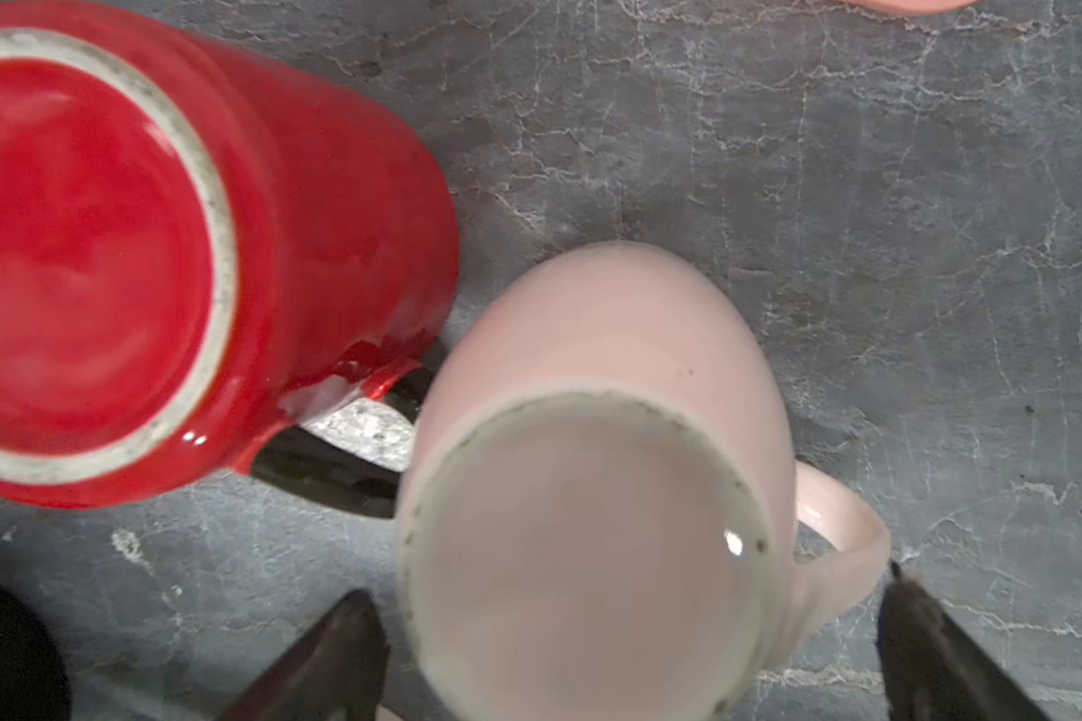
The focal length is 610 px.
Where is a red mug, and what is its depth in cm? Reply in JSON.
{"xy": [135, 236], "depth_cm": 10.1}
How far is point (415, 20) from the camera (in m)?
0.18
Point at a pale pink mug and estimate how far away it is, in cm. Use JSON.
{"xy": [589, 370], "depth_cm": 8.2}
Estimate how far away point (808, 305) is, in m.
0.18
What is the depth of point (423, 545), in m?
0.08
